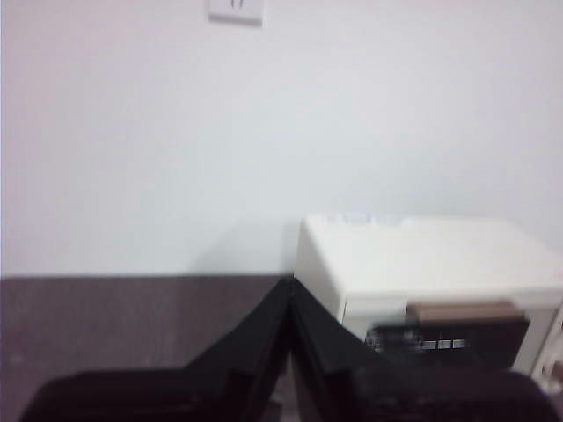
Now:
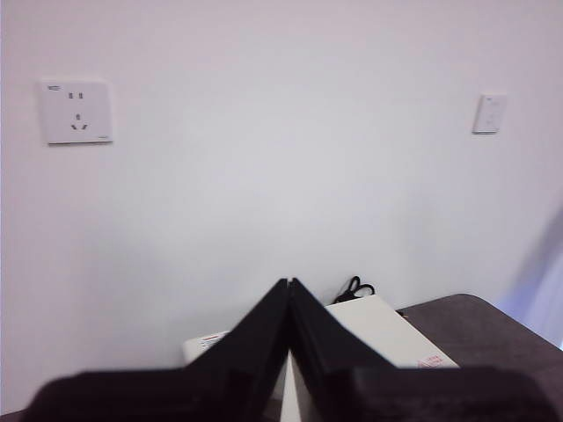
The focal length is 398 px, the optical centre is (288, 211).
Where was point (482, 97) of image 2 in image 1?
out of view
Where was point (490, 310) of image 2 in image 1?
out of view
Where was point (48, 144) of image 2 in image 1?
[209, 17]
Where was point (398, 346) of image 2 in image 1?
[529, 258]
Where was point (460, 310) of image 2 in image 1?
out of view
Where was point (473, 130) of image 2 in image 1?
out of view
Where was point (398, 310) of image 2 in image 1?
hidden
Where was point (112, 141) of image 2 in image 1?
[261, 23]
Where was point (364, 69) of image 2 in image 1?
out of view
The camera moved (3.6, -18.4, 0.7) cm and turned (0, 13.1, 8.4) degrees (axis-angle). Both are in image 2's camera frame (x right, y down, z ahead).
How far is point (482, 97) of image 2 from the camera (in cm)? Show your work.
In image 1: out of view, so can't triangulate
Depth ≈ 92.9 cm
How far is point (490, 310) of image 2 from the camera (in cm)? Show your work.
In image 1: out of view, so can't triangulate
Depth ≈ 109.6 cm
